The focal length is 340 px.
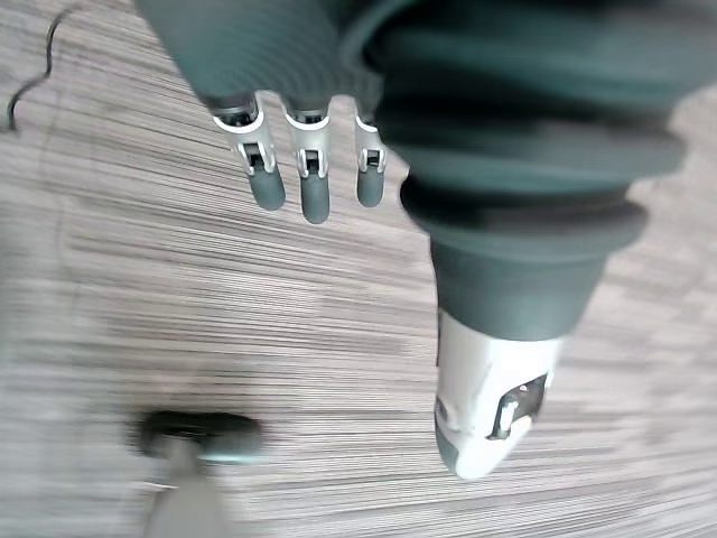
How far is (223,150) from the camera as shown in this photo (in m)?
0.57

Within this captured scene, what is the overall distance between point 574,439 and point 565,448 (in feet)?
0.12

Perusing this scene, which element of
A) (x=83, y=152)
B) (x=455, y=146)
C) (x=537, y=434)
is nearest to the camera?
(x=455, y=146)

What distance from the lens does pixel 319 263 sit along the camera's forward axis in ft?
2.10

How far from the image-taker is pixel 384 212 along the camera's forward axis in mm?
695

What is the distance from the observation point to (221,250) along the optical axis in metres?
0.57

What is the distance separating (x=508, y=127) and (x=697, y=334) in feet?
5.01

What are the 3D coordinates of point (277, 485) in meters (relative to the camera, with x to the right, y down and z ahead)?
(-0.162, 0.374, 0.613)

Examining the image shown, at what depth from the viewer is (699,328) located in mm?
1130

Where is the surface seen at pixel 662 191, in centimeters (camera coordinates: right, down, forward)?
(95.4, -28.1, 109.6)

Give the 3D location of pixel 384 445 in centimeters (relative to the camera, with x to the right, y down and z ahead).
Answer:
(3.6, 34.2, 69.5)

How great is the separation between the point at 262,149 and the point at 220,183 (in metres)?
0.49

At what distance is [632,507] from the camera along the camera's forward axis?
95.3 centimetres

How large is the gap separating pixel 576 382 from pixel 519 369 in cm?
99.5

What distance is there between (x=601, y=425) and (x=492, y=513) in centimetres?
39.5

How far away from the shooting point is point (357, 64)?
7.0 centimetres

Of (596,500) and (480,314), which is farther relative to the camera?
(596,500)

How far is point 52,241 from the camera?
1.592ft

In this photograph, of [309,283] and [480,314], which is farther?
[309,283]

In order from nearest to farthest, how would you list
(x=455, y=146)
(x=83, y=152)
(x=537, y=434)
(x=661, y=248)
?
(x=455, y=146) → (x=83, y=152) → (x=537, y=434) → (x=661, y=248)

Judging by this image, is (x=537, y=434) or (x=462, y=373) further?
(x=537, y=434)

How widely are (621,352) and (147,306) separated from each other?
3.806 ft

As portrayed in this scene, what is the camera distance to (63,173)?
49.0 cm
